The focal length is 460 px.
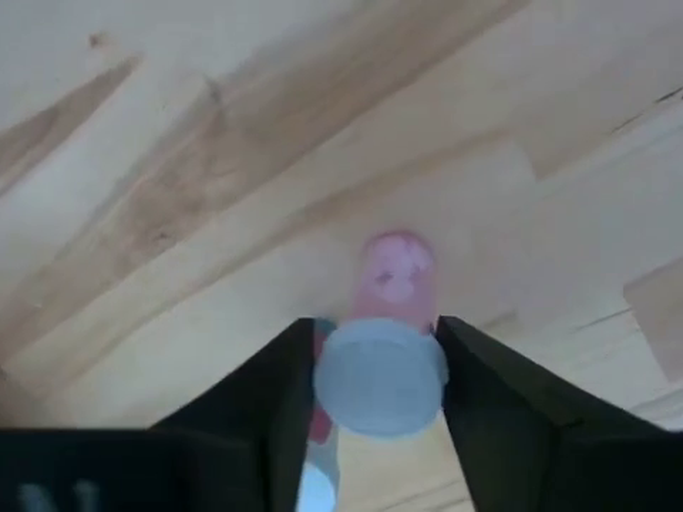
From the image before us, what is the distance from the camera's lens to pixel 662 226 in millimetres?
139

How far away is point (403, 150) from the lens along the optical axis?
13.6 cm

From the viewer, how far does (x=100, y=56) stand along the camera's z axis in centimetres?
13.2

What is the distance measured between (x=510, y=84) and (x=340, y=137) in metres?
0.05

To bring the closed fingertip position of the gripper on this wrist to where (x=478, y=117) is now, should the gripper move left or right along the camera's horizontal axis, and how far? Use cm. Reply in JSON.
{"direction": "right", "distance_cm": 3.0}

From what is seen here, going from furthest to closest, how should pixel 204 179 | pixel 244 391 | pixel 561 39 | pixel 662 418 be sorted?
pixel 662 418, pixel 204 179, pixel 561 39, pixel 244 391

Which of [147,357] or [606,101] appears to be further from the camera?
[147,357]

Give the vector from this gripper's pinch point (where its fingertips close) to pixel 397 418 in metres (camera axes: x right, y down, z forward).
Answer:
(0.002, 0.013, -0.020)

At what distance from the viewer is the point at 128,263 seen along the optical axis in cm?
16.1

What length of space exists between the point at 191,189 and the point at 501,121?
0.10 meters

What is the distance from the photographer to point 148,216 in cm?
15.3

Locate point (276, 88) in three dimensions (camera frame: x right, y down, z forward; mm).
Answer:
(-19, -48, 132)

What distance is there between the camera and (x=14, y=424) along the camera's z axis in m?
0.20

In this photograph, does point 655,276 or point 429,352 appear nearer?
point 429,352

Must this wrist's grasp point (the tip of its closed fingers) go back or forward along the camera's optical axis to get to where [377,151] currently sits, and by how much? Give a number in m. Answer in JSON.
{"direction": "forward", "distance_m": 0.028}

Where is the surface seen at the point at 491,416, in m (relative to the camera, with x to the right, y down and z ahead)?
(0.024, 0.026, 0.075)

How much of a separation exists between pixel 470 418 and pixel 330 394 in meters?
0.03

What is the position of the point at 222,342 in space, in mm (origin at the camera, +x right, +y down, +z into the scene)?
(-44, 32, 171)

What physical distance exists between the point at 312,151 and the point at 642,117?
9.2 cm

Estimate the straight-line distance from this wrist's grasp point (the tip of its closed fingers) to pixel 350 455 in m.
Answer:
0.10

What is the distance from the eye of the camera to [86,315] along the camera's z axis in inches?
6.76

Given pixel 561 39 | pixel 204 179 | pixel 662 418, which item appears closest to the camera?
pixel 561 39

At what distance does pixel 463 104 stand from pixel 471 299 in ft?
0.21

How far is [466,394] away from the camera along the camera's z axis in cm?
8.5

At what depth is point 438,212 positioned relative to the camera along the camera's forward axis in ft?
0.47

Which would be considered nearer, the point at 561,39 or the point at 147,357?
the point at 561,39

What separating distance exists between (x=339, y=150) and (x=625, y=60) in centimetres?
8.0
